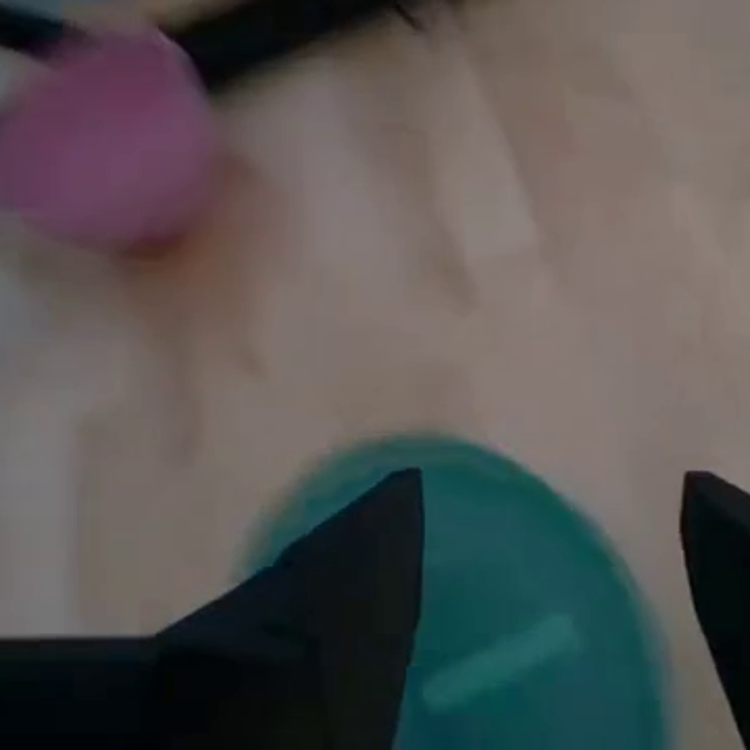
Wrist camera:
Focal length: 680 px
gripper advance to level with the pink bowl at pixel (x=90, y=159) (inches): 13.6
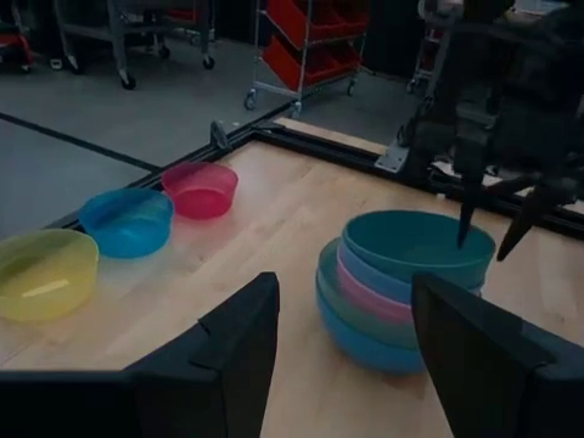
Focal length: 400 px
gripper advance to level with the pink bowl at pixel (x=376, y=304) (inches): 8.2
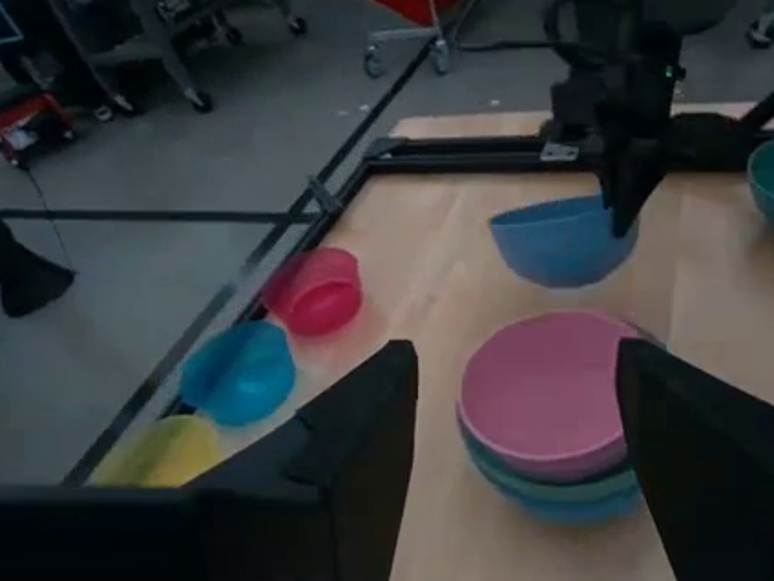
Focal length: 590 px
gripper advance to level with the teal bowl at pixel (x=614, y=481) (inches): 9.1
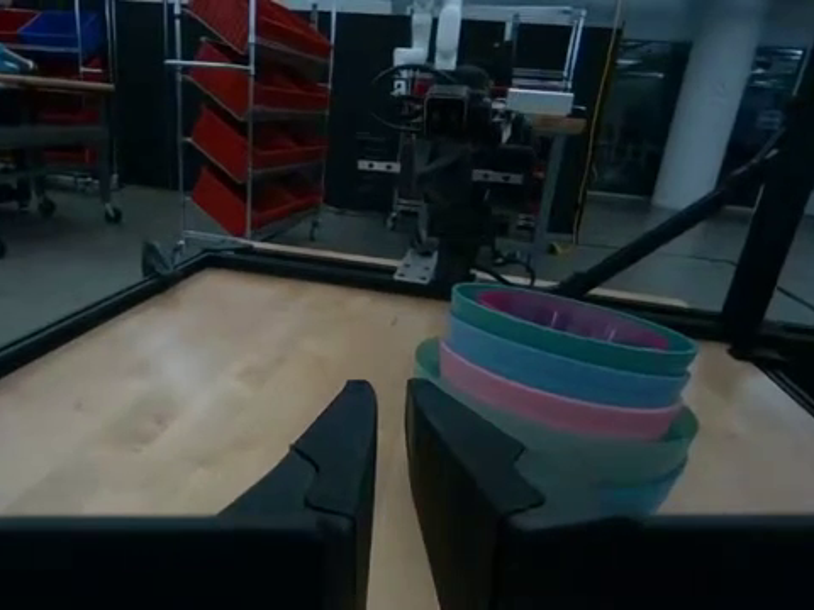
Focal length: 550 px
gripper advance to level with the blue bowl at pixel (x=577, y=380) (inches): 6.2
